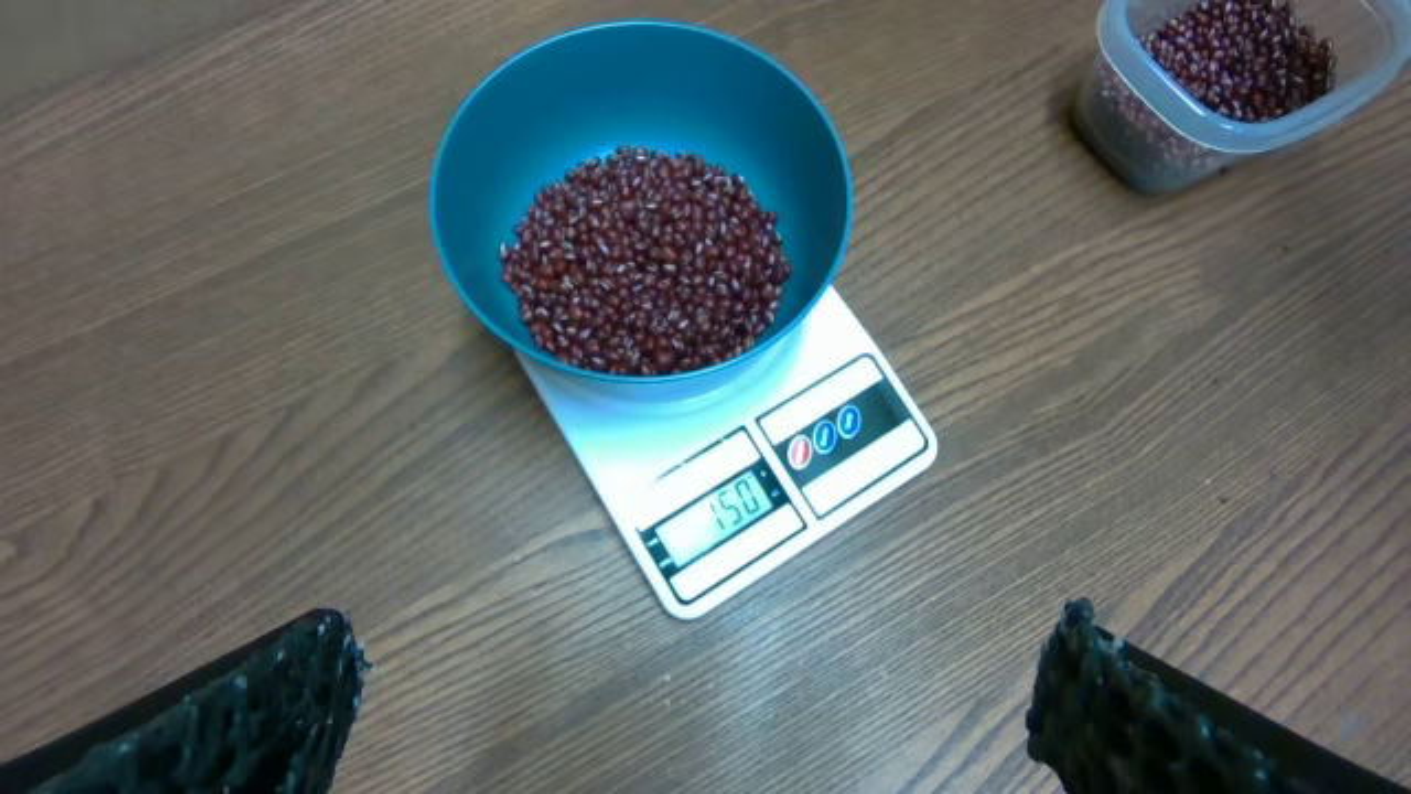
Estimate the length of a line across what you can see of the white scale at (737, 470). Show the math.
Real span ~ 15.1 cm
Edge pixels: (599, 493), (867, 336)
Apparent span = sqrt((867 - 599)**2 + (493 - 336)**2) = 311 px
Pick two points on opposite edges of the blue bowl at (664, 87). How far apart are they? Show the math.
Real span ~ 16.7 cm
Edge pixels: (431, 202), (852, 202)
Apparent span = 852 - 431 = 421 px
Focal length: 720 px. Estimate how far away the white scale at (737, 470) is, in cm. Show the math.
Depth = focal length * real span / apparent span = 720 * 15.1 / 311 = 35.0 cm
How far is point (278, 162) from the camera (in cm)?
40.2
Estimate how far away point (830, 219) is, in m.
0.30
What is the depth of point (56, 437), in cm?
34.4
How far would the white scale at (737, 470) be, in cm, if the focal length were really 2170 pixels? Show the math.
Depth = focal length * real span / apparent span = 2170 * 15.1 / 311 = 105.4 cm
